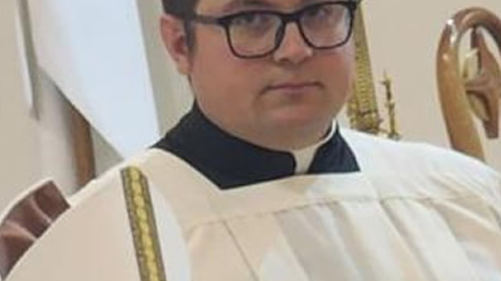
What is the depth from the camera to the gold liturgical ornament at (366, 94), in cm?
410.5
